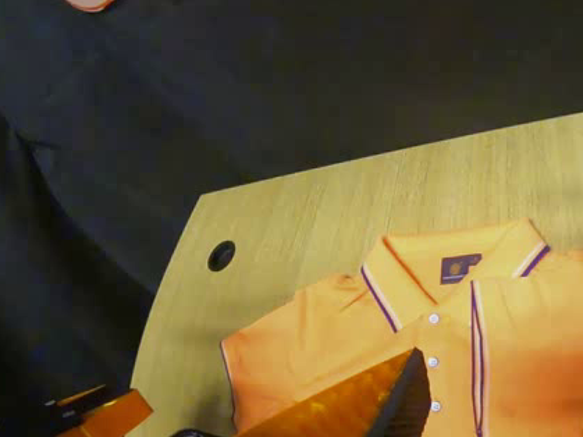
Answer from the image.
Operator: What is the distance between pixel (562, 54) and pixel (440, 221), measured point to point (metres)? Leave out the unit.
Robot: 0.22
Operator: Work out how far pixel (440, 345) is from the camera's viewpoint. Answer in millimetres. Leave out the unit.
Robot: 322
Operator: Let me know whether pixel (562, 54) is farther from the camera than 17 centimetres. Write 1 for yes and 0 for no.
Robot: 1
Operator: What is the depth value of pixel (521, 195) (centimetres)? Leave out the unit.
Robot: 37
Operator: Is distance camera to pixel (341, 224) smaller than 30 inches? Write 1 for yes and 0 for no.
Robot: 1
